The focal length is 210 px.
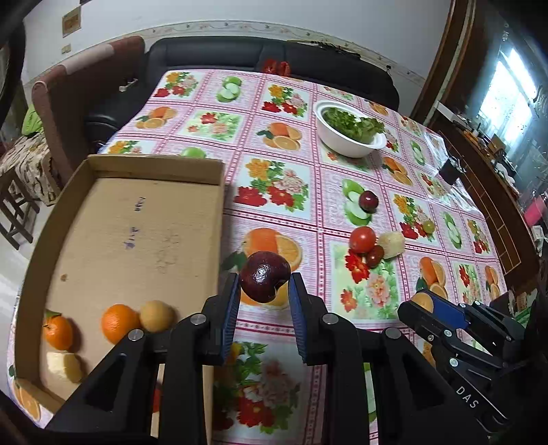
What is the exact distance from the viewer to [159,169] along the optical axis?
0.235 metres

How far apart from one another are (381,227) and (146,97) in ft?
4.651

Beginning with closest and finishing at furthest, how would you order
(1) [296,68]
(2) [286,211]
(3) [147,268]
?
1. (3) [147,268]
2. (2) [286,211]
3. (1) [296,68]

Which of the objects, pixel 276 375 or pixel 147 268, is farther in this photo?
pixel 147 268

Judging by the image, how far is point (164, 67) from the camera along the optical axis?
102.4 cm

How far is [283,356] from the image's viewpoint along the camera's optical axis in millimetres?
158

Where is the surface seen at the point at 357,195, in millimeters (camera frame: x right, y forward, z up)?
(140, 291, 43)

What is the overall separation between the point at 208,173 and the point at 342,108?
307 millimetres

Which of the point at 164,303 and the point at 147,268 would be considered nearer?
the point at 164,303

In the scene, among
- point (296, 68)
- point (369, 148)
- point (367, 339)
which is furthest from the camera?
point (296, 68)

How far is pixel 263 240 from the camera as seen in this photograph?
0.226 m

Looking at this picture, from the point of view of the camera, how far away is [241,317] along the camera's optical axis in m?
0.175

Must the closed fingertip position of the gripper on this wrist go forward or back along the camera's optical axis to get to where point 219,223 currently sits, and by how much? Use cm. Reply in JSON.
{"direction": "forward", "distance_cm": 5.5}

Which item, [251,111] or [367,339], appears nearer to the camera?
[367,339]

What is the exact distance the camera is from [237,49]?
99.3 centimetres

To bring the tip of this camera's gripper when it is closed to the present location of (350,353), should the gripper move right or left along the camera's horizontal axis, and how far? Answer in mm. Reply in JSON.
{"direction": "right", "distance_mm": 29}

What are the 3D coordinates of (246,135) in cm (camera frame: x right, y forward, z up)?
(-2.9, 33.4, 15.0)

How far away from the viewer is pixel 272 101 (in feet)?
1.272

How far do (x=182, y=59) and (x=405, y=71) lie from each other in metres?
1.636

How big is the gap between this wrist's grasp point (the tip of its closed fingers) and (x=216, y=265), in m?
0.048

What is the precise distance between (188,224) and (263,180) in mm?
117

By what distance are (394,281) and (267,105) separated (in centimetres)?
38.7

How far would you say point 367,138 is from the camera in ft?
1.075

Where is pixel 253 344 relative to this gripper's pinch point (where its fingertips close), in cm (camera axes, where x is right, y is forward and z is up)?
(-0.8, 3.1, -7.0)

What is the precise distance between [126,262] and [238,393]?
0.528ft

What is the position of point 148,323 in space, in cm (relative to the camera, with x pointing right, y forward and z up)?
(-9.0, 13.4, -7.8)

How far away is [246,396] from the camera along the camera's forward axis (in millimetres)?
132
